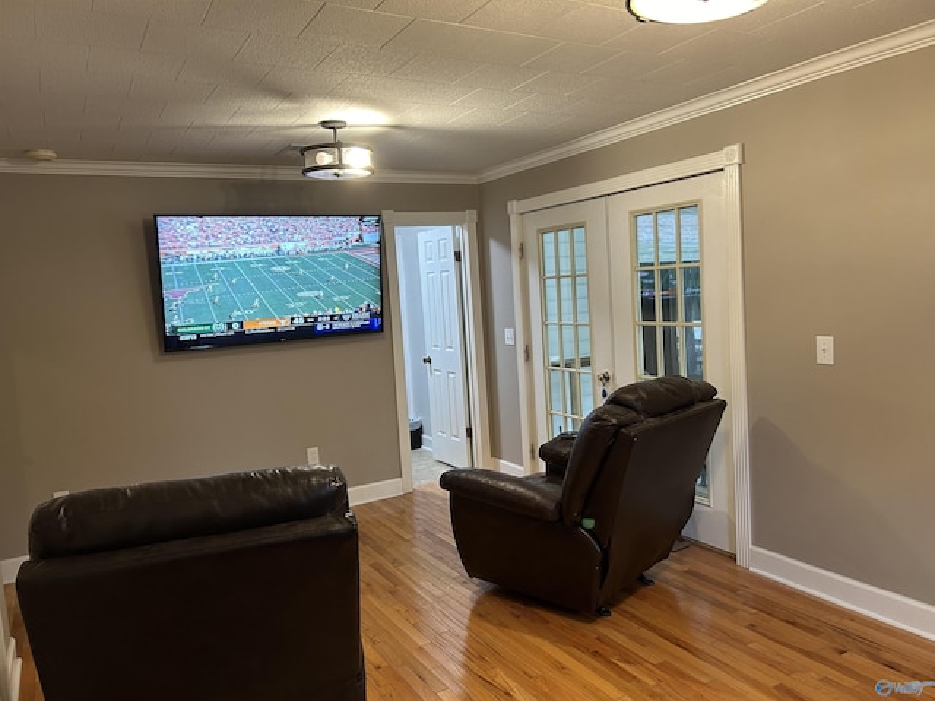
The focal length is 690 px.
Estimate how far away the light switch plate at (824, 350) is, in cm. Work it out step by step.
Opposite edges: (824, 335), (824, 365)
True size: about 13.1 cm
Size in pixels = 365 - 335 = 30 px
Depth = focal length * true size / size in pixels = 690 * 13.1 / 30 = 301.3 cm
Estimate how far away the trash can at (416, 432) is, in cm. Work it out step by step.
Opposite edges: (415, 418), (417, 449)
True size: about 29.7 cm
Size in pixels = sqrt((417 - 415)^2 + (449 - 418)^2) = 31 px
Depth = focal length * true size / size in pixels = 690 * 29.7 / 31 = 661.1 cm
